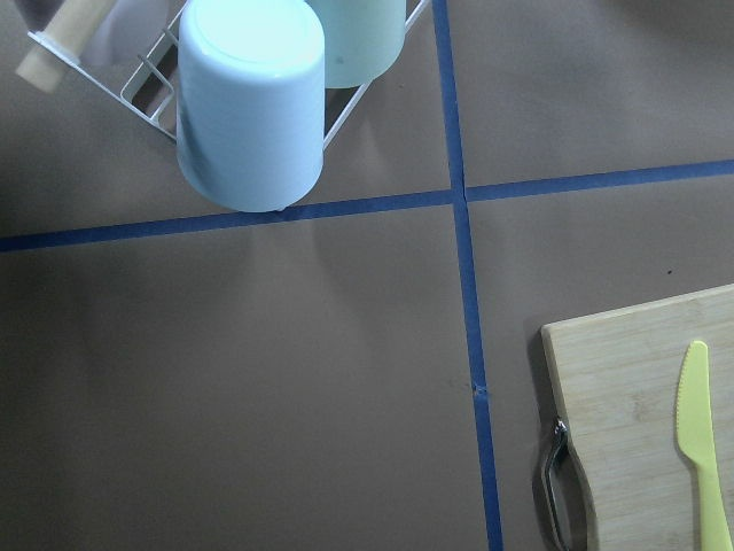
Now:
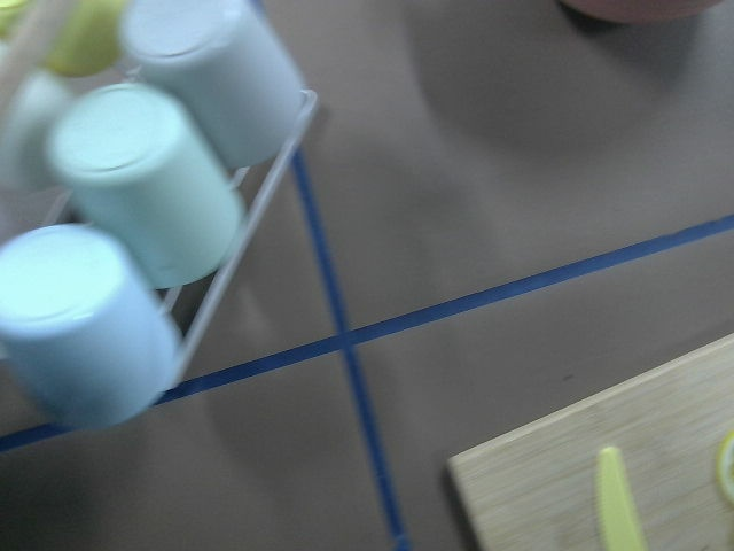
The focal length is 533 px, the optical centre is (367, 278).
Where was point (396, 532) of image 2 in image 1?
[480, 382]
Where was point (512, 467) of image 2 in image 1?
[603, 342]
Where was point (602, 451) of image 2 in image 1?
[692, 343]
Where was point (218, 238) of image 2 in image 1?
[392, 42]
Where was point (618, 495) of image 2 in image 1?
[699, 385]
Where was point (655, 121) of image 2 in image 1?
out of view
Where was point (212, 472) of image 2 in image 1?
[309, 299]
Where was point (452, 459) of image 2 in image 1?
[548, 325]
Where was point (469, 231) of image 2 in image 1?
[604, 108]
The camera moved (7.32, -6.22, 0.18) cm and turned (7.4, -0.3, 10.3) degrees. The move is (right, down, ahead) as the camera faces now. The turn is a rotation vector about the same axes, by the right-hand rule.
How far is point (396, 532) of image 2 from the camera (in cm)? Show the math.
Match in image 1: (480, 382)
Lens distortion: small
With the camera's turn undone = (480, 382) rotated by (-7.4, 0.3, -10.3) degrees = (510, 432)
Shift in x = 510 - 396 = 114 px
Pixels from centre = 510 - 367 = 143 px
Depth = (focal length * move right - pixels from centre * move ahead) / shift = (533 * 7.32 - 143 * 0.18) / 114 = (3901.56 - 25.74) / 114 = 3875.82 / 114 = 34.0 cm
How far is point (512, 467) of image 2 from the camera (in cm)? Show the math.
Match in image 1: (603, 342)
Lens distortion: small
With the camera's turn undone = (603, 342) rotated by (-7.4, 0.3, -10.3) degrees = (625, 368)
Shift in x = 625 - 512 = 113 px
Pixels from centre = 625 - 367 = 258 px
Depth = (focal length * move right - pixels from centre * move ahead) / shift = (533 * 7.32 - 258 * 0.18) / 113 = (3901.56 - 46.44) / 113 = 3855.12 / 113 = 34.1 cm
